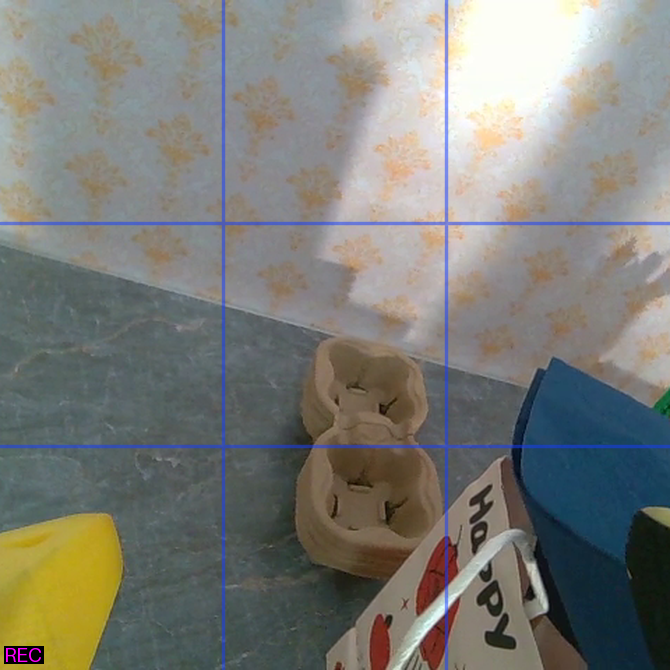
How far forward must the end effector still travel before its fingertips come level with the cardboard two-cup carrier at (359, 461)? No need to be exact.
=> 12 inches.
